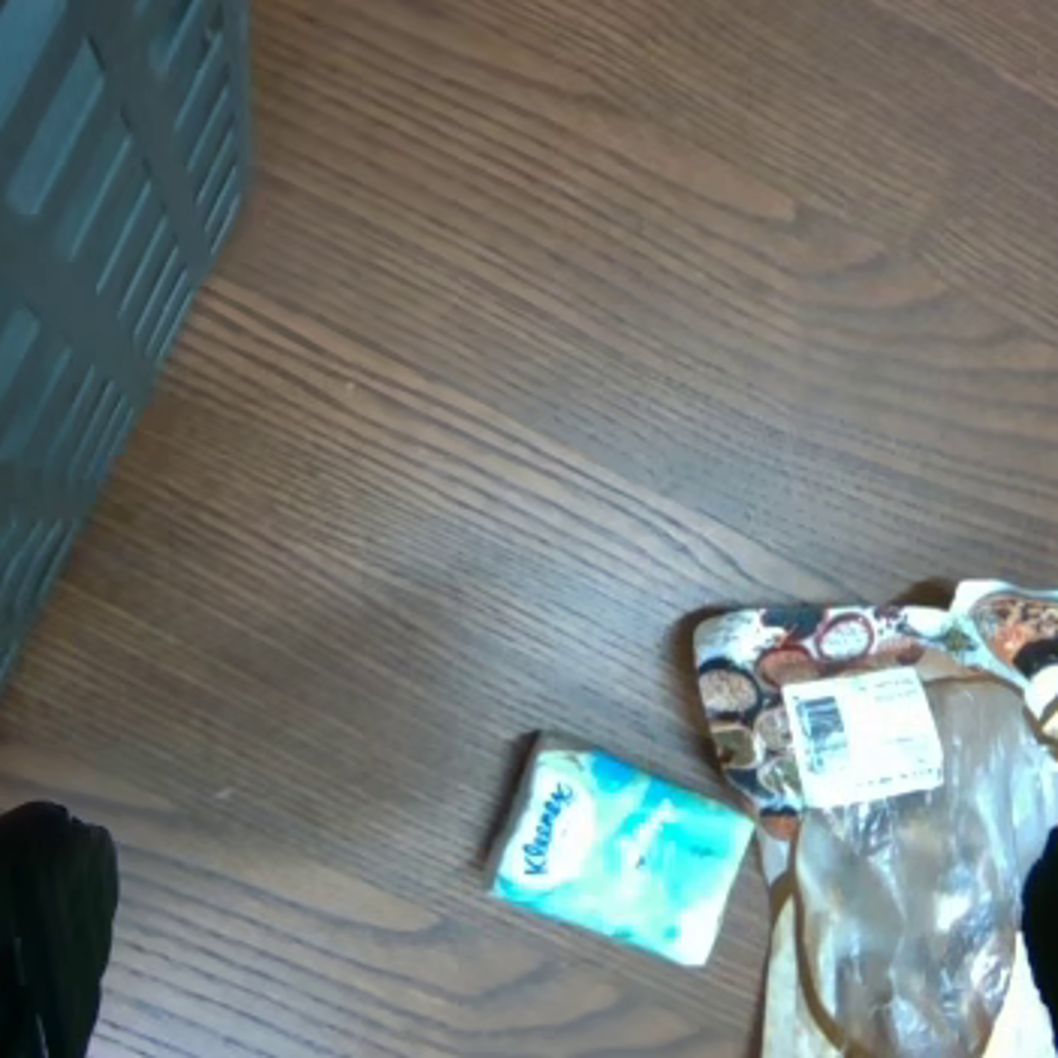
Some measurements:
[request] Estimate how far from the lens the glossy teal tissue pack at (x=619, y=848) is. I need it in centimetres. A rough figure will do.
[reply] The z-distance from the camera to the glossy teal tissue pack at (x=619, y=848) is 31 centimetres.
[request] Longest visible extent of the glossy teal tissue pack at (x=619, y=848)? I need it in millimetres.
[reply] Physically, the glossy teal tissue pack at (x=619, y=848) is about 75 millimetres in length.
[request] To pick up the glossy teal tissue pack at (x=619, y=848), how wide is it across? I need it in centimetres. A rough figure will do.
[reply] The real-world width of the glossy teal tissue pack at (x=619, y=848) is close to 5 centimetres.
